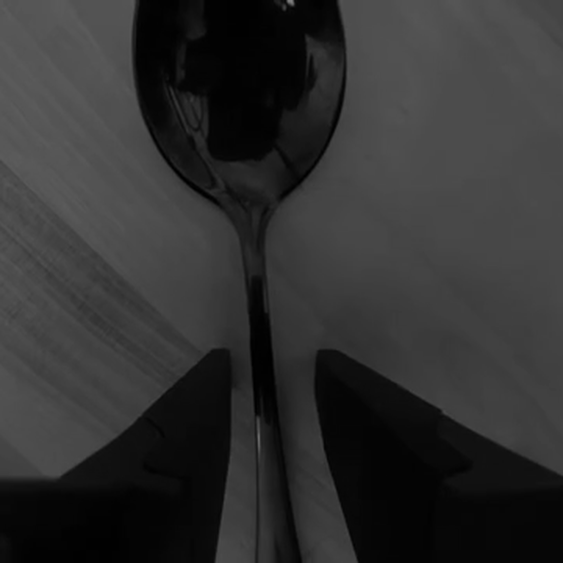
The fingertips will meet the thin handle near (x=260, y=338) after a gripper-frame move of 6mm left, 8mm up and 2mm back.
